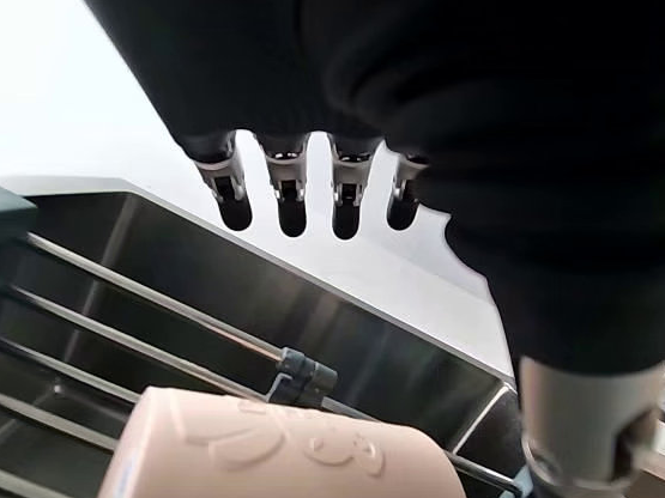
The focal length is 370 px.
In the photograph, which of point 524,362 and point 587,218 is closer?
point 587,218

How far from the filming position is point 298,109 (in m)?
0.084

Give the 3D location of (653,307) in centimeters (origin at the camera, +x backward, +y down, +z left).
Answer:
(-5.8, 0.9, -5.2)

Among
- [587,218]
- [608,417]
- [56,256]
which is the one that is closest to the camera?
[587,218]

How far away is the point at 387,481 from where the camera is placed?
10.7 centimetres

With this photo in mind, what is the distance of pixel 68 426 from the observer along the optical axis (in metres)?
0.165

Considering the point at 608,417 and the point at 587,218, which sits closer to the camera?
the point at 587,218

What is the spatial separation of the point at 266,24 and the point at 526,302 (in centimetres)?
6.6

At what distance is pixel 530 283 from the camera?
0.064 metres

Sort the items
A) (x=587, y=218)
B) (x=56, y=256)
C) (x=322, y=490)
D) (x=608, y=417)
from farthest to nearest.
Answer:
(x=56, y=256) > (x=322, y=490) > (x=608, y=417) > (x=587, y=218)

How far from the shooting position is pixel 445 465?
125 millimetres

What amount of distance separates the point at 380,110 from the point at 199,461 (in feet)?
0.321

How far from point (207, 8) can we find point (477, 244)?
0.060 m

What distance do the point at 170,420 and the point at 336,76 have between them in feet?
0.341

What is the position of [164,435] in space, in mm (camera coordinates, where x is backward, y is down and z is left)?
(-105, 53, 48)

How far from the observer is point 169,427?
0.351 feet

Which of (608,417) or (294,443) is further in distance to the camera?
(294,443)

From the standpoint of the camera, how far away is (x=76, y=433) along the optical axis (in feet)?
0.535

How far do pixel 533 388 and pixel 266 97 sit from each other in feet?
0.283

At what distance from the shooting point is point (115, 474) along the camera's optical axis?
10.6cm

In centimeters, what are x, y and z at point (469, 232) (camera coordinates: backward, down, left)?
(-6.8, -0.3, -2.5)

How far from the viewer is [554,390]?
7.6cm

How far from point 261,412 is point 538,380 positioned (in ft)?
0.256
